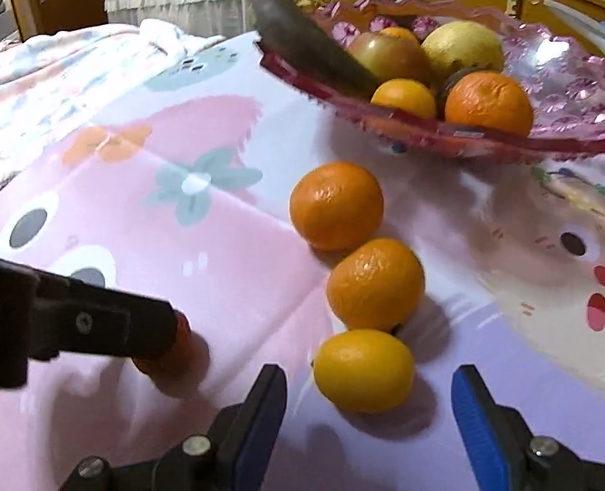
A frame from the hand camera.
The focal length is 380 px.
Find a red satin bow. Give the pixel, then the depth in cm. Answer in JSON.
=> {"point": null, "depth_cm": null}
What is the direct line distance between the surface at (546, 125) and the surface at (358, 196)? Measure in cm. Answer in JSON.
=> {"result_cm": 18.6}
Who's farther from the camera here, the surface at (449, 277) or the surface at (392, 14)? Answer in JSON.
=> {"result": "surface at (392, 14)"}
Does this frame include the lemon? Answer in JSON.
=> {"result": true}
